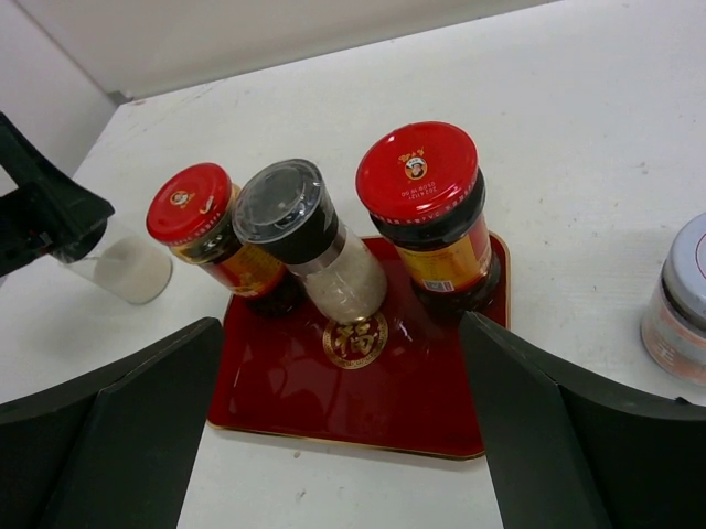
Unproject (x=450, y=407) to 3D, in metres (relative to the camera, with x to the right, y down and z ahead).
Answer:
(0.064, 0.094, 0.291)

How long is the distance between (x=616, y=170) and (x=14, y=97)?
2.745 feet

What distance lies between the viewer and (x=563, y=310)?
0.30 m

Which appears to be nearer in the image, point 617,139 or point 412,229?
point 412,229

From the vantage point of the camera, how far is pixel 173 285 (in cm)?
46.1

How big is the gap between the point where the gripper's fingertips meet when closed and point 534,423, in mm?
75

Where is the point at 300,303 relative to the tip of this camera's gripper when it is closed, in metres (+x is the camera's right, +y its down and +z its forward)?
(-0.042, 0.011, 0.227)

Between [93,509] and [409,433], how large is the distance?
242mm

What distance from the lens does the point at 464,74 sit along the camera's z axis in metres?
0.46

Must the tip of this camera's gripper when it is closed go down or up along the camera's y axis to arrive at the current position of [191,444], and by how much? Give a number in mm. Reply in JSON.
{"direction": "down", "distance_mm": 30}

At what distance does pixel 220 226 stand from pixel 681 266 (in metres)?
0.26

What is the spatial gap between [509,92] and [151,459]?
0.44 meters

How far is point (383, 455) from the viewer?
0.29 m

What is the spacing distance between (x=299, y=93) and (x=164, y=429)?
0.53 meters

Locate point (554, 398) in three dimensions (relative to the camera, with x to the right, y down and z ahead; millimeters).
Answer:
(37, 24, 79)

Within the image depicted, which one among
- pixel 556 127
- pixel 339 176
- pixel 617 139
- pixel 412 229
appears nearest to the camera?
pixel 412 229

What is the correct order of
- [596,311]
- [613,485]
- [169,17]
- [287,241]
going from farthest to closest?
[169,17] → [596,311] → [287,241] → [613,485]

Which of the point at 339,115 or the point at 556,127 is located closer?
the point at 556,127

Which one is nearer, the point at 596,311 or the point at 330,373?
the point at 596,311

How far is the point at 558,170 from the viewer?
0.36 metres

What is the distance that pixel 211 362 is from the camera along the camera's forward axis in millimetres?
136

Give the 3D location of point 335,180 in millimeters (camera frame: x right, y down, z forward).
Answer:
(-20, -91, 449)

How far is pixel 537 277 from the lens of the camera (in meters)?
0.32

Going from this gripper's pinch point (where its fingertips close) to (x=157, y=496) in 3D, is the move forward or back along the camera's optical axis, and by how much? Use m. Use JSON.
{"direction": "back", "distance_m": 0.050}

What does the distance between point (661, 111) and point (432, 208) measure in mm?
270

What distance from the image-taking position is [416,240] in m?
0.23

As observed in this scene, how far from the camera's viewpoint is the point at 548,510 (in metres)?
0.08
